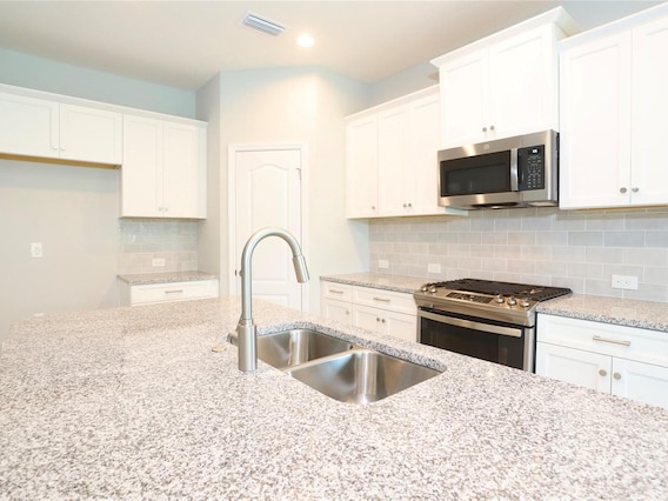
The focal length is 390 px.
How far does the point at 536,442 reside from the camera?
691 mm

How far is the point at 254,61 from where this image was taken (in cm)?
333

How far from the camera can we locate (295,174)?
3.46 m

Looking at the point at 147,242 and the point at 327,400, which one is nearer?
the point at 327,400

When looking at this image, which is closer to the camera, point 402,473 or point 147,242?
point 402,473

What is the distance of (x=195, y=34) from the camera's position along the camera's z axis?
287 centimetres

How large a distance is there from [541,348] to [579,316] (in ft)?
0.86

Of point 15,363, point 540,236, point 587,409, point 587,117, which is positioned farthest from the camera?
point 540,236

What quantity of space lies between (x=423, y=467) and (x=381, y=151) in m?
2.98

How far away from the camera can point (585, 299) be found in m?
2.22

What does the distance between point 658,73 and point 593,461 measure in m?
2.06

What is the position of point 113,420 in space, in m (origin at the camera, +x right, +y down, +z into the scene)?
(-0.45, 0.35, 0.80)

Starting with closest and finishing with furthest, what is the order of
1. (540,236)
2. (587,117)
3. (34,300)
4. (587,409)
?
(587,409) < (587,117) < (540,236) < (34,300)

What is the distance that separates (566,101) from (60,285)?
408 cm

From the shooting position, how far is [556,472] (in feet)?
1.99

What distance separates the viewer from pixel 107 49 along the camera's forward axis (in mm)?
3091

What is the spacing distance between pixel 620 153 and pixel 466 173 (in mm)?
859

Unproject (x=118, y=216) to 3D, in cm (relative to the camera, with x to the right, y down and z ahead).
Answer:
(-201, -31, 364)

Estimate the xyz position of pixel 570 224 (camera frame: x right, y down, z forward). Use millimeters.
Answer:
(1515, -170, 2454)

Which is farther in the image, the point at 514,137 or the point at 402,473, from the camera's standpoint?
the point at 514,137

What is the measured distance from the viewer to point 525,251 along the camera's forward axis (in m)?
2.70

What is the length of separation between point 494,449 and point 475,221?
2.54 m

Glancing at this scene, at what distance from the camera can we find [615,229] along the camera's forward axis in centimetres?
226
